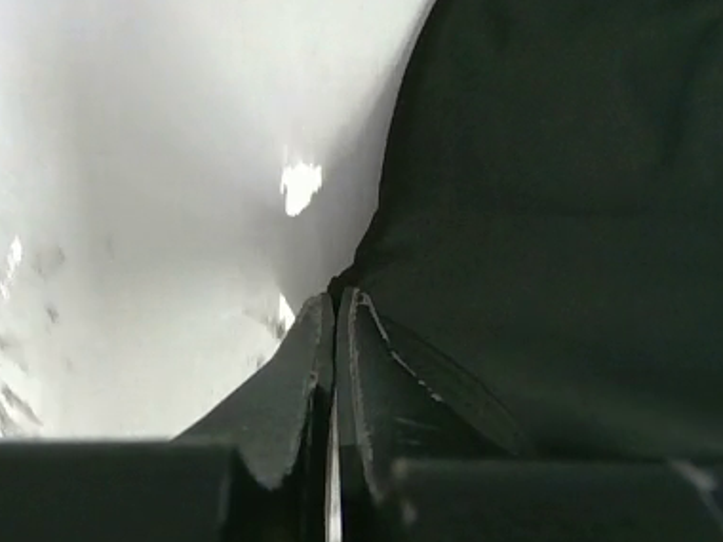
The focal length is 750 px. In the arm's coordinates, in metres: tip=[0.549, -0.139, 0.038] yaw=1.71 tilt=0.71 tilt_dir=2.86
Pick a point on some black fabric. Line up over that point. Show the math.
Black fabric: pixel (651, 240)
Spot straight below the gripper: (307, 282)
Offset right in the picture ≈ 0.085 m
Offset up in the picture ≈ 0.005 m
Picture right, in the arm's axes = (cos(yaw), sin(yaw)) = (cos(1.71), sin(1.71)) = (-0.139, 0.990)
Picture up, in the arm's axes = (-sin(yaw), cos(yaw)) = (-0.990, -0.139)
Move = offset right * picture right + offset up * picture up = 0.085 * (-0.139, 0.990) + 0.005 * (-0.990, -0.139) = (-0.017, 0.083) m
Goal = tip + move = (0.549, -0.139) + (-0.017, 0.083) = (0.532, -0.056) m
Length of the move = sqrt((-0.017)^2 + 0.083^2) = 0.085 m
Already lined up (within 0.02 m)? 0.085 >= 0.02, so no
